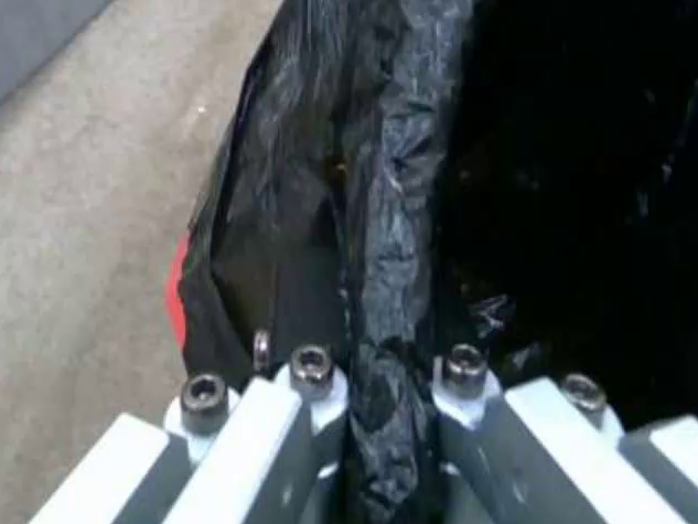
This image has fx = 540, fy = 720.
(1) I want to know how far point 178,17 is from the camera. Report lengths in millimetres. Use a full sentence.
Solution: Seen from the camera, point 178,17 lies at a depth of 596 millimetres.
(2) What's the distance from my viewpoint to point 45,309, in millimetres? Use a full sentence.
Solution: The depth of point 45,309 is 445 millimetres.
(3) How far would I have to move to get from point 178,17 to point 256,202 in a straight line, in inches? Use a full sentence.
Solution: Measured in 3D, the distance from point 178,17 to point 256,202 is 20.9 inches.
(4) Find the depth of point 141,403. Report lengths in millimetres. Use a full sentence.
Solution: The z-distance from the camera to point 141,403 is 430 millimetres.
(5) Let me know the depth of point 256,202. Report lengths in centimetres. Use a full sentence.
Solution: Point 256,202 appears at a camera distance of 13.6 centimetres.
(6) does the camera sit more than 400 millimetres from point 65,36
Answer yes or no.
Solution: Yes
